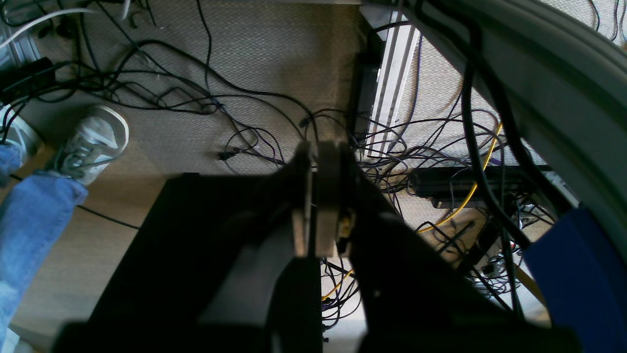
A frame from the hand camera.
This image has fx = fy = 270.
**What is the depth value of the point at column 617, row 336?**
Along the camera's viewing axis, the point at column 617, row 336 is 4.4 inches out.

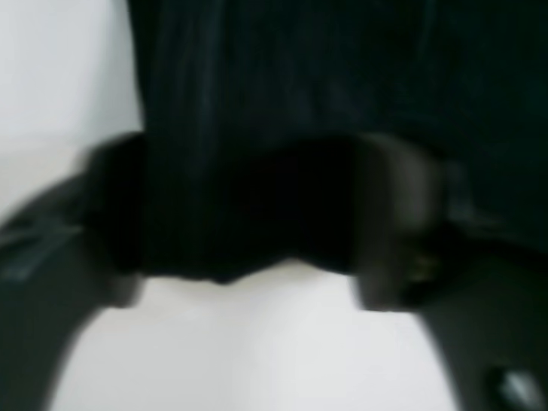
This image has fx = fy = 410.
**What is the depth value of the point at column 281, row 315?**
Along the camera's viewing axis, the point at column 281, row 315 is 4.6 inches out.

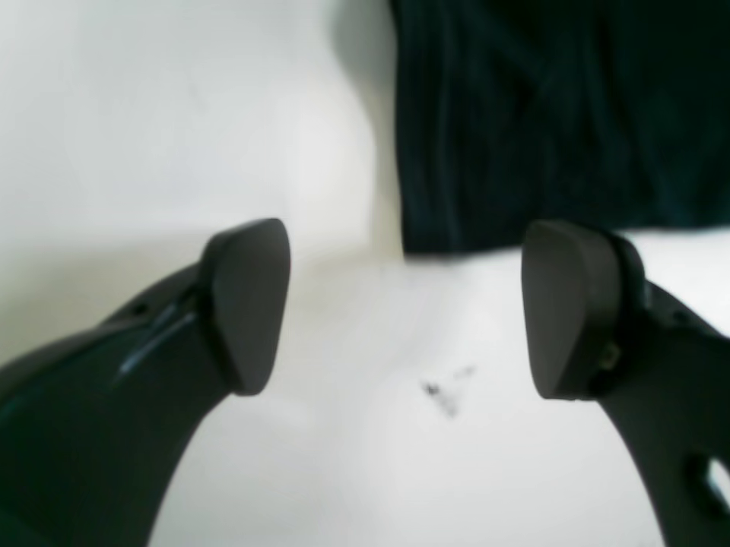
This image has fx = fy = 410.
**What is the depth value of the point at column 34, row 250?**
Along the camera's viewing axis, the point at column 34, row 250 is 5.2 inches out.

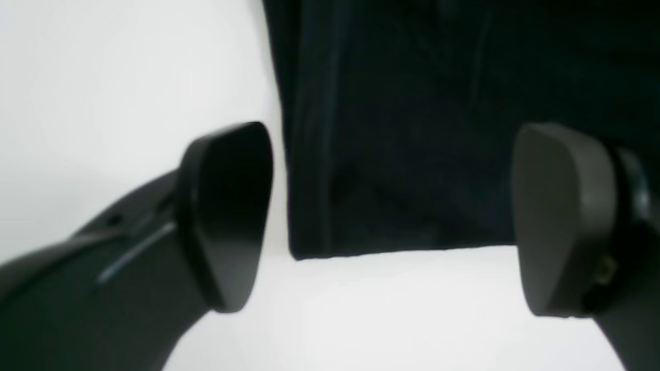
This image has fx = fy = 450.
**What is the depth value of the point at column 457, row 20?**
Along the camera's viewing axis, the point at column 457, row 20 is 7.1 inches out.

